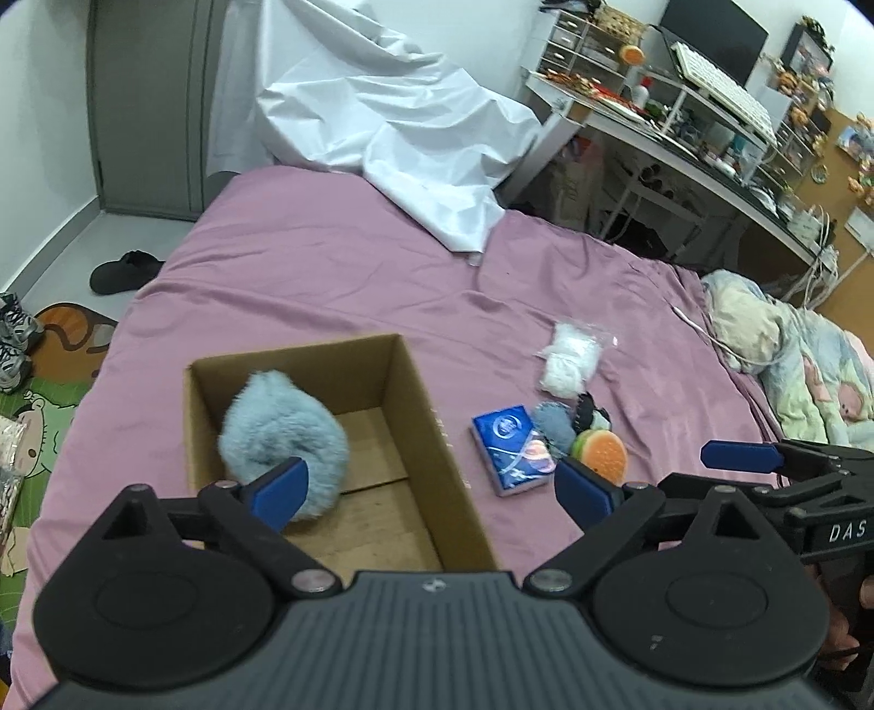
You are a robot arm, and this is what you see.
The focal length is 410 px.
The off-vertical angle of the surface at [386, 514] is 88°.
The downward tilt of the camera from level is 47°.
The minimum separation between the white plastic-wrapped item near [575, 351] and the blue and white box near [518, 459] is 0.051 m.
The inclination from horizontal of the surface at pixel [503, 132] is 72°.
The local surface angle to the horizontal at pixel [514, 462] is 10°.
